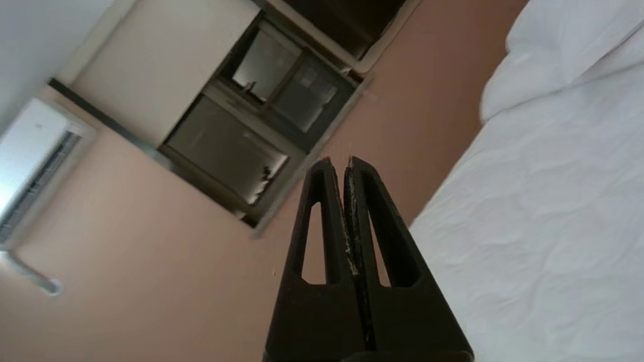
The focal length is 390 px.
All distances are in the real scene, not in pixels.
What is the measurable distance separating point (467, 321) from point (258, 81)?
1915 mm

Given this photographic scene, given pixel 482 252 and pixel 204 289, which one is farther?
pixel 204 289

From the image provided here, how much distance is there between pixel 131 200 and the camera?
7.495ft

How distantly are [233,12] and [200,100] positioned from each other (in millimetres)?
566

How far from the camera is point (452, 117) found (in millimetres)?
2526

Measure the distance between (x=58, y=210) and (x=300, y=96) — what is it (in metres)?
1.592

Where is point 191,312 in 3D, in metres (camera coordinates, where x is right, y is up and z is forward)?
(-0.805, -0.811, 2.344)

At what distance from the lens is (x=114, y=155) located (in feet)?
7.436

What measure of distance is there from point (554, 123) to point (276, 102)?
1616mm

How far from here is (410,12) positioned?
2452mm

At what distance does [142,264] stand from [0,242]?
75.0 cm

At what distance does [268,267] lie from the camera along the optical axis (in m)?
2.394

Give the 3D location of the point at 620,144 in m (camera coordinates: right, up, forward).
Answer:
(0.727, 0.089, 0.949)

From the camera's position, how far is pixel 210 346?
7.765 ft

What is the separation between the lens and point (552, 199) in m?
1.018

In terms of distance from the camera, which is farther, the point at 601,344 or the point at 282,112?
the point at 282,112

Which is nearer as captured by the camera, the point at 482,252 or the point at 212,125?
the point at 482,252

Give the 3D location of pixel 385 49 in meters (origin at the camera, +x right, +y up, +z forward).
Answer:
(0.393, 0.821, 2.436)

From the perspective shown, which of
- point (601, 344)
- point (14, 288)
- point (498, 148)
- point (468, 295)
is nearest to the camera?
point (601, 344)

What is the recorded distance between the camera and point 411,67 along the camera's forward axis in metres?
2.471

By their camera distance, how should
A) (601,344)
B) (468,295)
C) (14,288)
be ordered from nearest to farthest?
(601,344)
(468,295)
(14,288)

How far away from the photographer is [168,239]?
7.601 ft

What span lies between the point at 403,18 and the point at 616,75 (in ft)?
5.025
